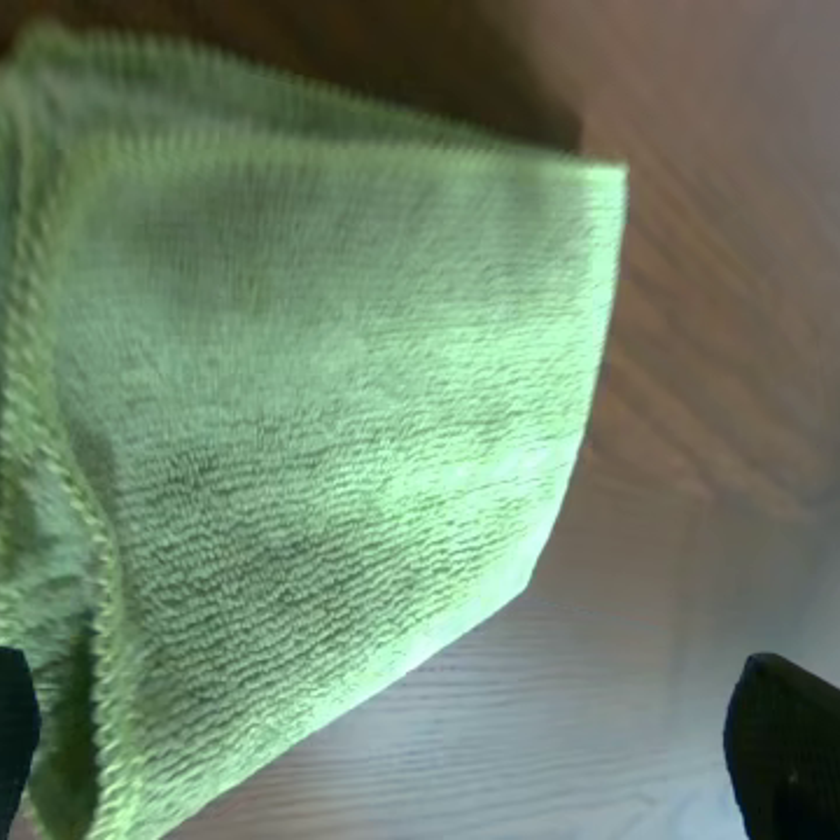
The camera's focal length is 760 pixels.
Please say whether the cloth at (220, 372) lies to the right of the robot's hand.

no

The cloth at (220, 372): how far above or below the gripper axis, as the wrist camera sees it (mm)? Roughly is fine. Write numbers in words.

twenty-nine millimetres up

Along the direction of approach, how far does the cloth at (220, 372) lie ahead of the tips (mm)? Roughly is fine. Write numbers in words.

thirty-three millimetres

